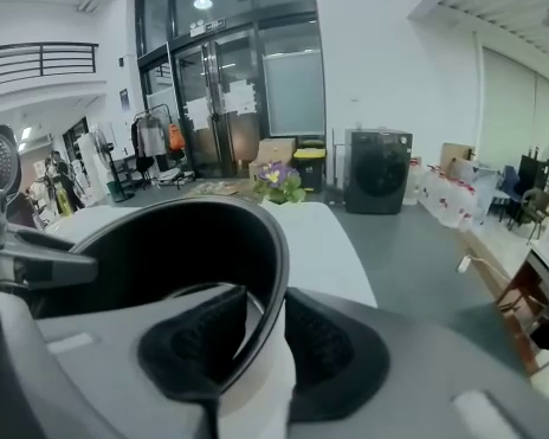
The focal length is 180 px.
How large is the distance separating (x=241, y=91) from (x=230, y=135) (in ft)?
2.50

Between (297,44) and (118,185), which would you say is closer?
(297,44)

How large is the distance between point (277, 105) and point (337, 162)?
4.489 ft

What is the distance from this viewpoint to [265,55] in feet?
6.64

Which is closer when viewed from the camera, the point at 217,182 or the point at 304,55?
the point at 304,55

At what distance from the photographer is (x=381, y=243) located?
4.709 ft

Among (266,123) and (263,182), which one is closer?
(263,182)

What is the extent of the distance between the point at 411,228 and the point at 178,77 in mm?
4171

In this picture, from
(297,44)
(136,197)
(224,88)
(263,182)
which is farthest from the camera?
(136,197)

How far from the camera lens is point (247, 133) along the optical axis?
8.972 feet

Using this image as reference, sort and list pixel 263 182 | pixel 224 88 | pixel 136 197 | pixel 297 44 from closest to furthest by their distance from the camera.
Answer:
pixel 263 182
pixel 297 44
pixel 224 88
pixel 136 197

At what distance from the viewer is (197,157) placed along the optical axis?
10.489ft

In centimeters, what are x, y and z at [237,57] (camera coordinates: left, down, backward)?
(56.3, -250.0, -207.8)

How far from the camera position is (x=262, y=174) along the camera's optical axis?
1.164ft

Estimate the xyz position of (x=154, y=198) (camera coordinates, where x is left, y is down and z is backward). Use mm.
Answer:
(2069, -334, -2688)

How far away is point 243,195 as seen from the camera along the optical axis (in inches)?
96.73

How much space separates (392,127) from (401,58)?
3.004 ft

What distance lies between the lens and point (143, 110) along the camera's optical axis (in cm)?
273.9

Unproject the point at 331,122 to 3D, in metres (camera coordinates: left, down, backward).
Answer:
(-0.789, -1.294, -2.139)

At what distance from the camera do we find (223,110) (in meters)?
2.59

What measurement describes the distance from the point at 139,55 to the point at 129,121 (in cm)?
144.9

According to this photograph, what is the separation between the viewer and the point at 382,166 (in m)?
1.51

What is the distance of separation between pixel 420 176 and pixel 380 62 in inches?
59.64
